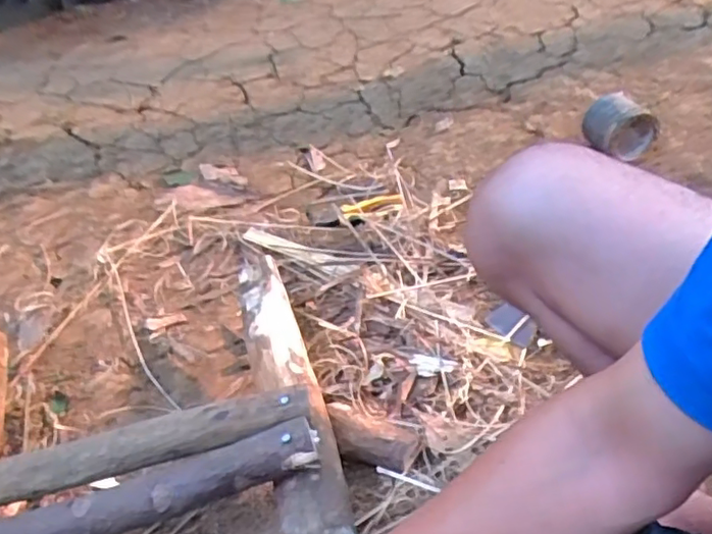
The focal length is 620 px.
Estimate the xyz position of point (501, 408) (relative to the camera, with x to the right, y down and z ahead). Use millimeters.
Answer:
(172, 167, 730)

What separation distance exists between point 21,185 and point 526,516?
114.7 centimetres

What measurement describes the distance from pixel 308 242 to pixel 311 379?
1.199ft

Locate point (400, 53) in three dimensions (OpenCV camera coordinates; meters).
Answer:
(0.108, -0.522, 1.508)

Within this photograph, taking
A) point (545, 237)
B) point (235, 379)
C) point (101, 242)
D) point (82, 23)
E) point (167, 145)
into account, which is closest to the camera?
point (545, 237)

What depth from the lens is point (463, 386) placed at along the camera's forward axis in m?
0.73

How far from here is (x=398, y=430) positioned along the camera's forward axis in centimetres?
69.8

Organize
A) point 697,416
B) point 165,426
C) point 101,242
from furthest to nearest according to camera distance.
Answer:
point 101,242, point 165,426, point 697,416

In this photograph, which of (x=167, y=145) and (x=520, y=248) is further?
(x=167, y=145)

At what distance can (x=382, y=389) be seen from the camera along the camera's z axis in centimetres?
76.4

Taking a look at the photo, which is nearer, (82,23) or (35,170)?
(35,170)

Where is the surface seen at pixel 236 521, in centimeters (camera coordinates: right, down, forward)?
(-12.9, 27.5, 66.7)

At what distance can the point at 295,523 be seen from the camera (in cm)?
55.4

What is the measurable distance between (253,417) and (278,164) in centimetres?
70.6

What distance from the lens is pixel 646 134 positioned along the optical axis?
3.353ft

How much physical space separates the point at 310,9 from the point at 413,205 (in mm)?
1105

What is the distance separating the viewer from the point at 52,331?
0.87m

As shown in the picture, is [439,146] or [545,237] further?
[439,146]

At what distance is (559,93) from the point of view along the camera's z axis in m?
1.21

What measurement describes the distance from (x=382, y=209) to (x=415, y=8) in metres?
0.94

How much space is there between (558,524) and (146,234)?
0.85 metres

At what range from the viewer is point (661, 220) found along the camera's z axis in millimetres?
387

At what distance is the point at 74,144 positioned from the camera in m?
1.27
